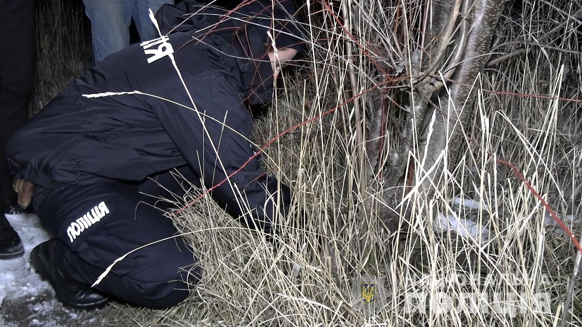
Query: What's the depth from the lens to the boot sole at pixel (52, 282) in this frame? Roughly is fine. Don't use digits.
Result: eight feet
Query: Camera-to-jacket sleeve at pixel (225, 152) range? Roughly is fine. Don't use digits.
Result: seven feet
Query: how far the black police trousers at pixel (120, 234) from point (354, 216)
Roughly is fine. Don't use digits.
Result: two feet
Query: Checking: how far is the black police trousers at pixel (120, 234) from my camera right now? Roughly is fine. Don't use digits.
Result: seven feet
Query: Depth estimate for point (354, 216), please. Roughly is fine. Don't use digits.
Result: seven feet
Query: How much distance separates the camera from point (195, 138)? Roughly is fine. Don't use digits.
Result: seven feet
